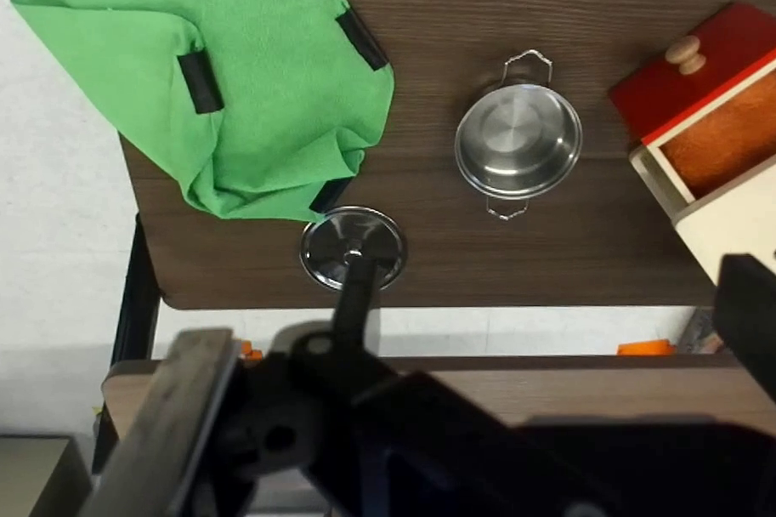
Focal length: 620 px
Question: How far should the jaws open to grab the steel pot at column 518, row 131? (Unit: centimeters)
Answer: About 9.7 cm

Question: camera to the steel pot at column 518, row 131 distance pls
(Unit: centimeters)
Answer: About 49.1 cm

